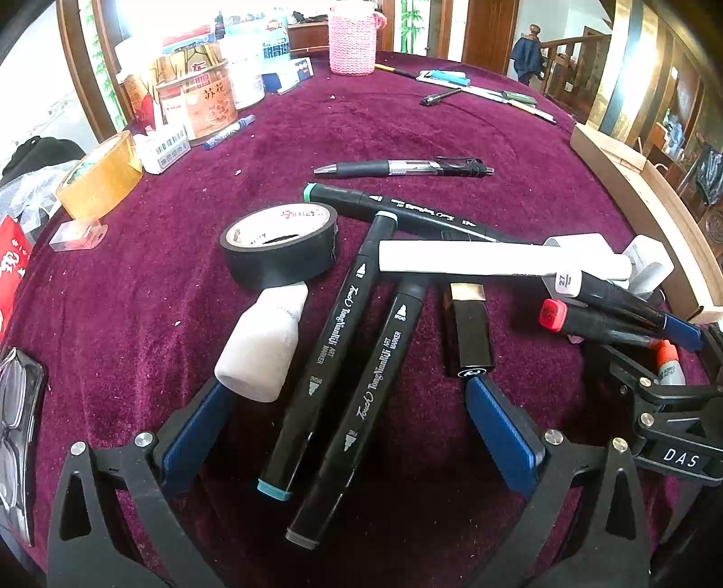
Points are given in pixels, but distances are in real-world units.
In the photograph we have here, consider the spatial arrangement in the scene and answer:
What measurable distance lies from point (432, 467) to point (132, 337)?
6.43 inches

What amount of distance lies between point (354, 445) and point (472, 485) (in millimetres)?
54

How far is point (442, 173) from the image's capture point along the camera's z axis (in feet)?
0.61

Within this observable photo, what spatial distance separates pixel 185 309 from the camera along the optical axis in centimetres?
13.0

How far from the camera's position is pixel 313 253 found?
0.11 meters

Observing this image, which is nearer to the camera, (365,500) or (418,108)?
(365,500)

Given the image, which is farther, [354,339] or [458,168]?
[458,168]

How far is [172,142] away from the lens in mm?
204

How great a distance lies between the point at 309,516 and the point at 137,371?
0.359 ft

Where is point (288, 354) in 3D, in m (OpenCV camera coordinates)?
(-0.022, 0.022, 0.102)

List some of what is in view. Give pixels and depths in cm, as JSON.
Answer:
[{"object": "black lipstick tube", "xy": [468, 335], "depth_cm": 10.5}, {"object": "white squeeze bottle", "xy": [260, 346], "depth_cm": 9.6}, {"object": "black tape roll", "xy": [280, 249], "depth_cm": 10.7}]

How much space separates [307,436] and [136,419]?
0.09 metres

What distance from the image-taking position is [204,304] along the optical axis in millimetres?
131

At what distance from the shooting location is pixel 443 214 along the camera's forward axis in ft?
0.47

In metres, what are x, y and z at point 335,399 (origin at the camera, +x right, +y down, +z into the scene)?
(-0.004, 0.041, 0.105)

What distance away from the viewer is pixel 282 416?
0.311 ft

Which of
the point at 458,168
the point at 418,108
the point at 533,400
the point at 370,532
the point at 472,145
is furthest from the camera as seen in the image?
the point at 418,108

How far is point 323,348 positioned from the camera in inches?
4.16
